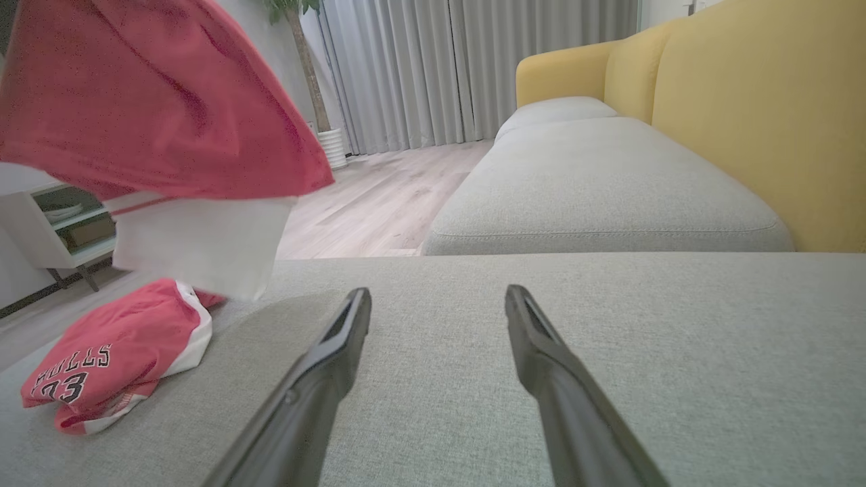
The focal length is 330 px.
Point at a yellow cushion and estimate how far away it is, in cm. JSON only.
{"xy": [762, 80], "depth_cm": 55.0}
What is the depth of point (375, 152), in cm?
385.5
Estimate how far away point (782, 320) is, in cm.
22.1
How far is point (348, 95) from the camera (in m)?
3.63
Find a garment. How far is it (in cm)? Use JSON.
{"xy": [149, 112], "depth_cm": 23.1}
